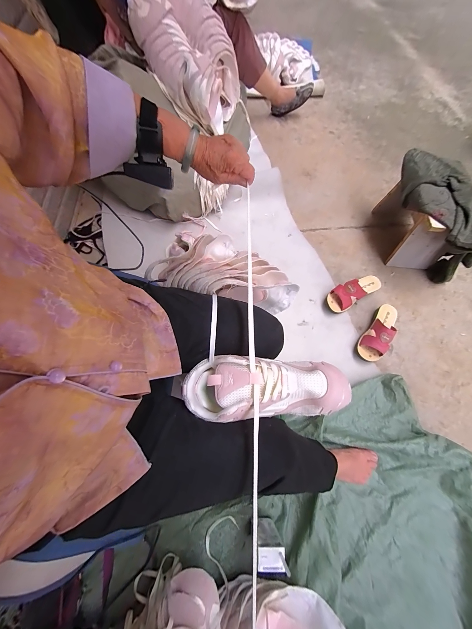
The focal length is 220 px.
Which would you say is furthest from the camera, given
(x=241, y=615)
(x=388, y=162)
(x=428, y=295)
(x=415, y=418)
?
(x=388, y=162)

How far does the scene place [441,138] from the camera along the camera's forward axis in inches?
48.21

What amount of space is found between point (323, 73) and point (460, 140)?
0.937m

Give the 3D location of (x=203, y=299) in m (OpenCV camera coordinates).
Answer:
(-0.059, -0.027, 0.400)

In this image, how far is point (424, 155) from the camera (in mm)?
778

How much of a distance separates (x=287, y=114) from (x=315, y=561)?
1.827 meters

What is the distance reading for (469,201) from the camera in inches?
26.77

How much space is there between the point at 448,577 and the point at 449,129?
1953mm

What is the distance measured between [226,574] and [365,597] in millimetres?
318

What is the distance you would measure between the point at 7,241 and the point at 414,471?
0.911 m

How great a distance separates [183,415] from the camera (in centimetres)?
34.6

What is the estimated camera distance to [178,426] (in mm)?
328

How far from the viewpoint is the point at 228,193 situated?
93.8 centimetres

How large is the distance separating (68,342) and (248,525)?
0.669m

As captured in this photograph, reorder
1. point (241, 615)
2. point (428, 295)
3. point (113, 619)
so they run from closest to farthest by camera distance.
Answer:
point (241, 615) < point (113, 619) < point (428, 295)

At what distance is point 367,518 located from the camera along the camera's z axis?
1.890 feet

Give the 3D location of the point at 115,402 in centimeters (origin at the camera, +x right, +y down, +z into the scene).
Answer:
(-11.4, 8.3, 21.0)

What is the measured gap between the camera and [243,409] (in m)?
0.324

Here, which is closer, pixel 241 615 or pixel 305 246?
pixel 241 615

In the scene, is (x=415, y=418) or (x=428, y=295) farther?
(x=428, y=295)

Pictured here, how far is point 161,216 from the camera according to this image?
2.994ft

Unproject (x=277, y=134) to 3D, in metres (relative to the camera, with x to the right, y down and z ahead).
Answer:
(0.230, -1.008, 1.247)

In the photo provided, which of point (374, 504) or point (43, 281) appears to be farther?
point (374, 504)
